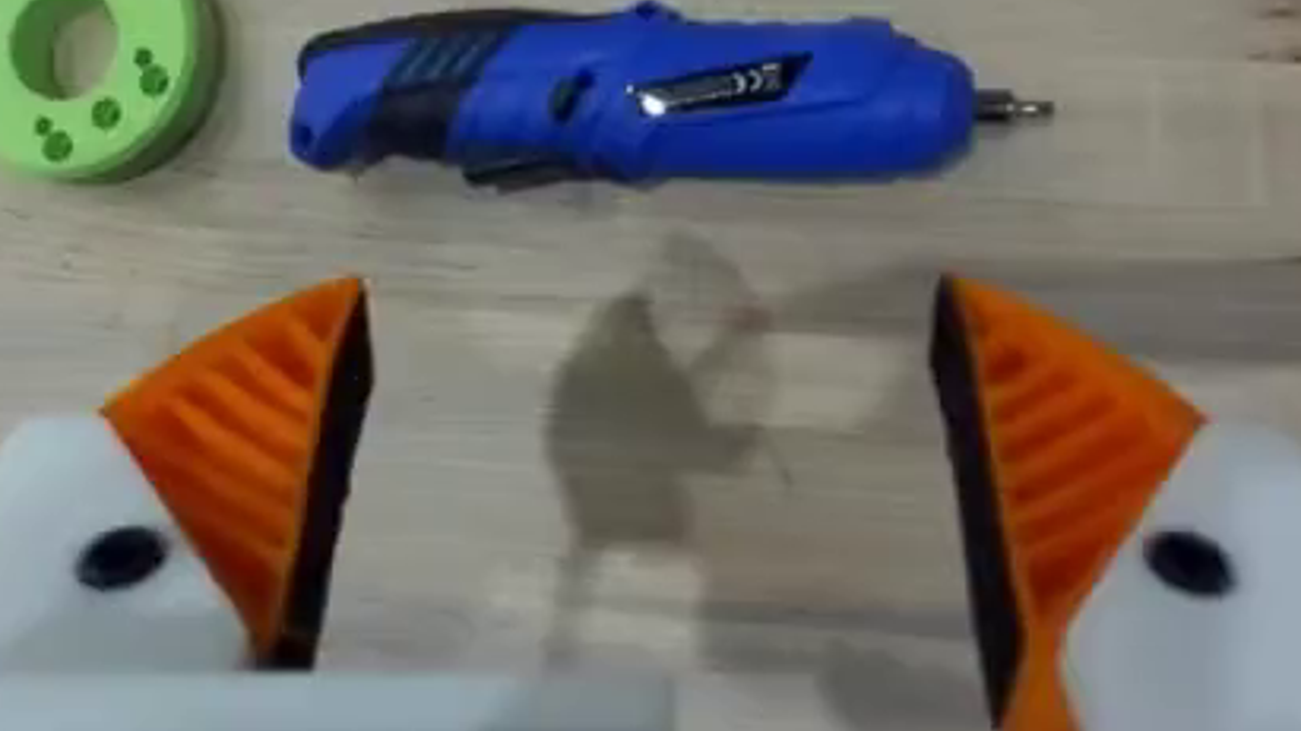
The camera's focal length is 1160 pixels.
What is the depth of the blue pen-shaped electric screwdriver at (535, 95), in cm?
33.9
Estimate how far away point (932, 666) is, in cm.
34.6
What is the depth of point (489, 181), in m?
0.360
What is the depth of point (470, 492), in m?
0.368
